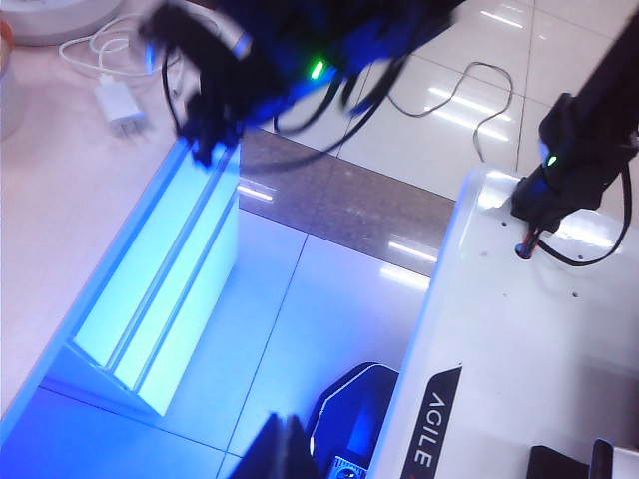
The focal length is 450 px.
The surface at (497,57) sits 191 centimeters from the camera.
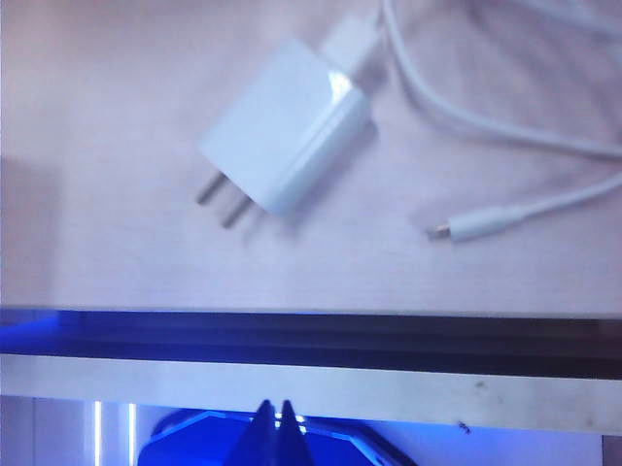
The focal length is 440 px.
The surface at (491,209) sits 14 centimeters from the camera.
